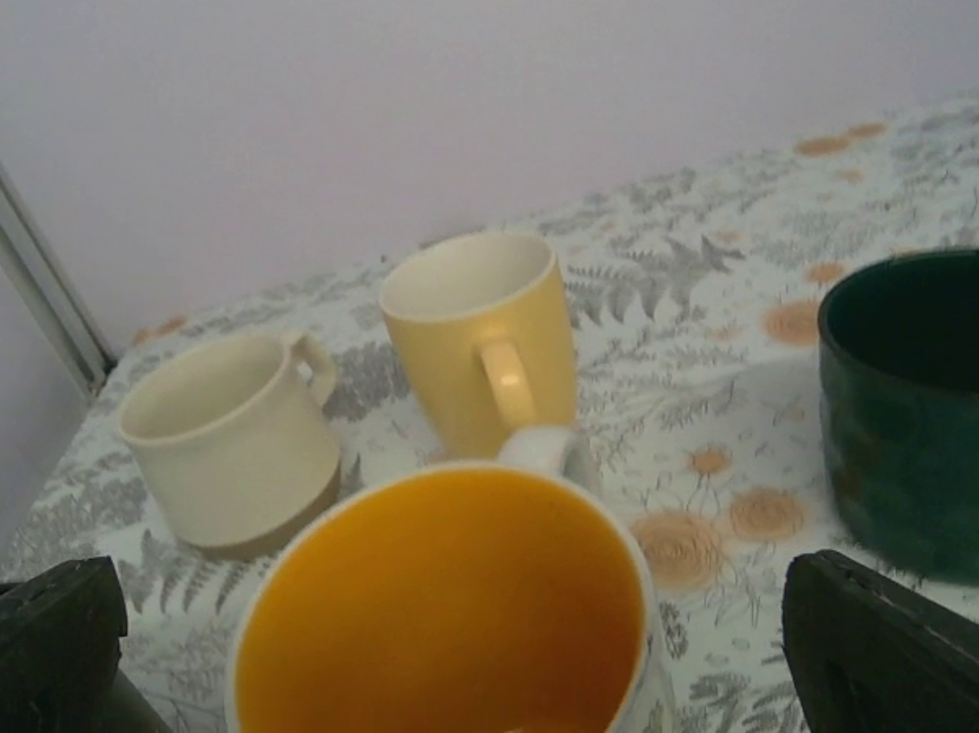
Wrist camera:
Measured left/right from the fingertips, the beige cup located at (231,439) sits 9.3 cm to the left.
From the fingertips, the distance to the glossy white flower-printed mug located at (453,611) comes to 10.3 cm.
In the photo, the dark green mug located at (973,337) is found to the right of the gripper.
